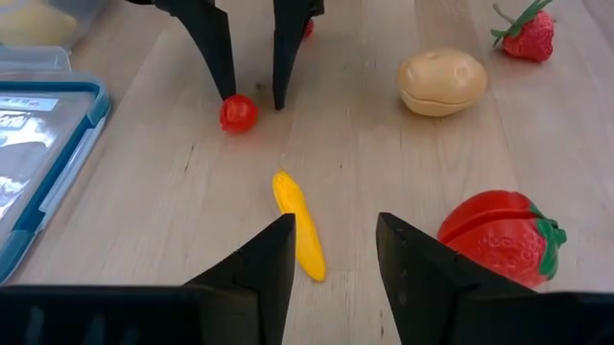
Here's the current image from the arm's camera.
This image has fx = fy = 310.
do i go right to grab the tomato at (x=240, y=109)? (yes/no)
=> no
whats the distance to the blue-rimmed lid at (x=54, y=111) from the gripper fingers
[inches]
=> The blue-rimmed lid at (x=54, y=111) is 10 in away.
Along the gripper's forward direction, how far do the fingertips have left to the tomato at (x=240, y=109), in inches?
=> I'd say 4 in.
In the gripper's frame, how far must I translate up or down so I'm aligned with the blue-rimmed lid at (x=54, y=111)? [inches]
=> Shift 1 in up.
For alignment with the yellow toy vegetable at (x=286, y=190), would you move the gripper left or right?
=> Left.
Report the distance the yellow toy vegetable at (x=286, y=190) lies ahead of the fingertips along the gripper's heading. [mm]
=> 66 mm more.
